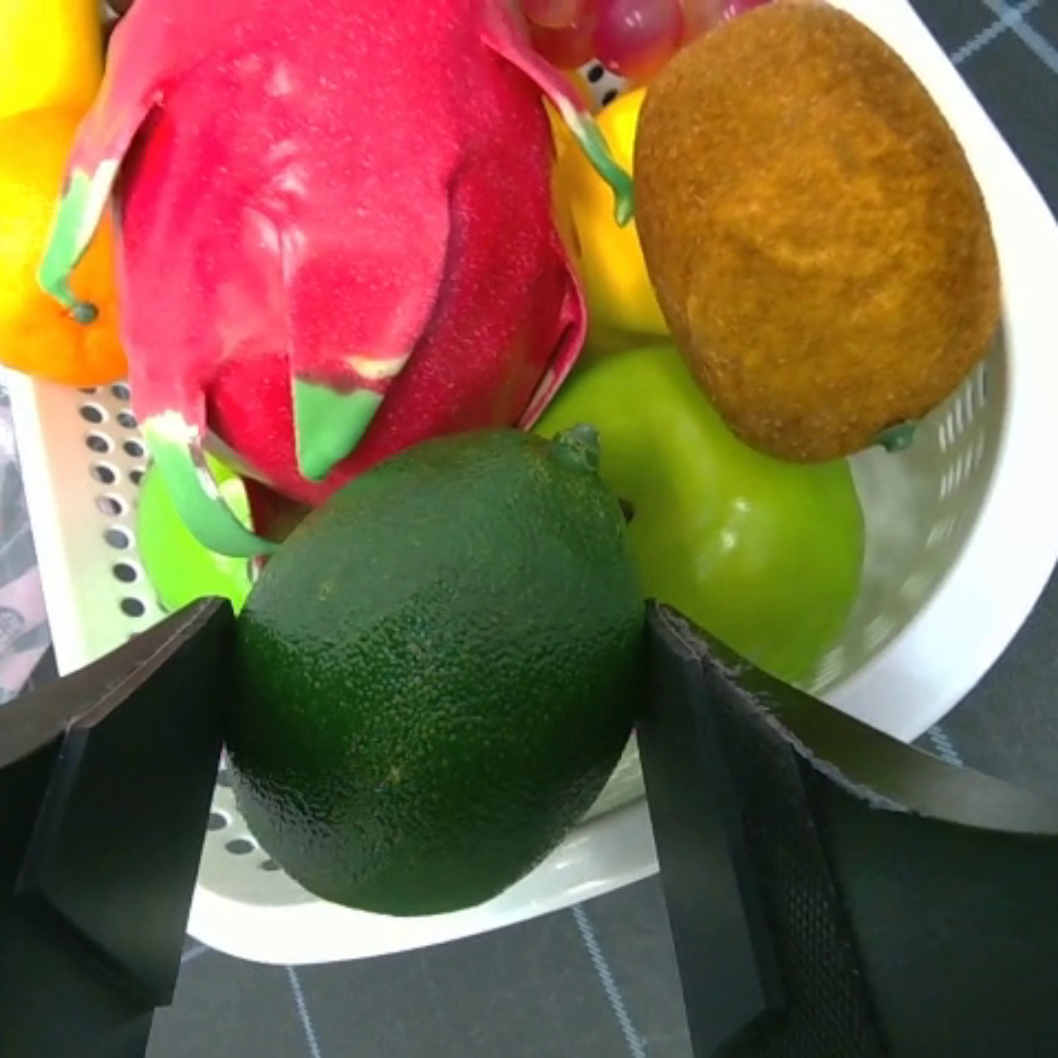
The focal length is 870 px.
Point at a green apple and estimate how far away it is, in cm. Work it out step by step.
Position in the image: (746, 538)
Edges: (554, 401), (854, 599)
Apparent size = sqrt((854 - 554)^2 + (599 - 401)^2) = 359 px
Actual size ≈ 7.0 cm
Depth = focal length * actual size / apparent size = 870 * 7.0 / 359 = 17.0 cm
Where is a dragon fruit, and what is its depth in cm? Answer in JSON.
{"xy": [349, 287], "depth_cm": 13.2}
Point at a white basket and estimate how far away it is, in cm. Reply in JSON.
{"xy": [970, 508], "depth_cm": 12.5}
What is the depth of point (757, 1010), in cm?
9.1
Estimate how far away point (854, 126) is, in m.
0.112
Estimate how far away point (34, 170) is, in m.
0.221
